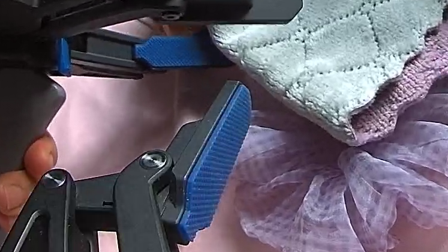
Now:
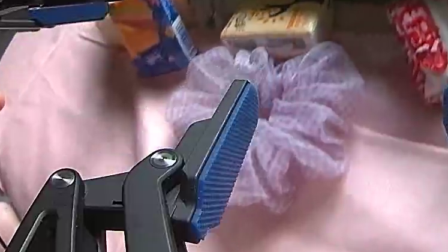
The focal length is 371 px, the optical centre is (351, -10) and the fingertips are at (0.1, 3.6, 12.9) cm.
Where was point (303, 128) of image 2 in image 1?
[417, 158]
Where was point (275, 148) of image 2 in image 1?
[378, 189]
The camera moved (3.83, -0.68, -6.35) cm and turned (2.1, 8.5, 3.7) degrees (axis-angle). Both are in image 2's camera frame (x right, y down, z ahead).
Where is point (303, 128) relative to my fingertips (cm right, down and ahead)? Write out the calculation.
In image 1: (417, 158)
Lens distortion: too large to triangulate
Depth ≈ 18.8 cm
Right of the camera ≈ -2.6 cm
Down from the camera ≈ 7.4 cm
Offset = (right, down, depth) - fingertips = (-2.6, 7.4, 18.8) - (0.1, 3.6, 12.9) = (-2.7, 3.8, 5.9) cm
Would the fingertips close on that exact spot? no
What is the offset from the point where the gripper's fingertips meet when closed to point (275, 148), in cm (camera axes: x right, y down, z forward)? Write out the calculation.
In image 1: (378, 189)
Lens distortion: too large to triangulate
Depth ≈ 17.8 cm
Right of the camera ≈ -4.0 cm
Down from the camera ≈ 8.2 cm
Offset = (right, down, depth) - fingertips = (-4.0, 8.2, 17.8) - (0.1, 3.6, 12.9) = (-4.1, 4.6, 4.9) cm
Would the fingertips close on that exact spot? no
